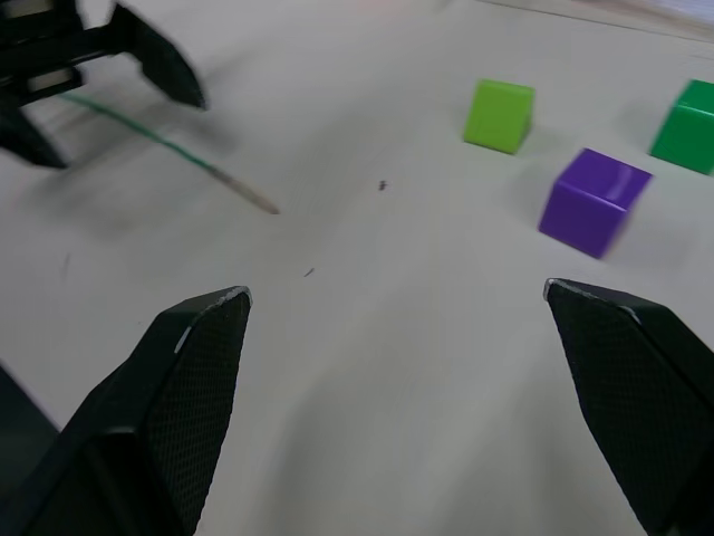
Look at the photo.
Question: For my depth test, please say which of the point at <519, 144> and the point at <501, 417> is the farther object.
Answer: the point at <519, 144>

Question: For my depth test, please say which of the point at <608, 354> and the point at <591, 207> is the farther object.
Answer: the point at <591, 207>

Question: For my depth test, please say which of the point at <272, 220> and the point at <565, 300> is the farther object.
Answer: the point at <272, 220>

Question: dist the point at <272, 220> to the point at <565, 300>?
Answer: 5.8 inches

Question: how far away is the point at <630, 174> from the point at <519, 144>
Answer: 2.7 inches

Question: The point at <630, 174> is how far from the camera?
Answer: 6.7 inches

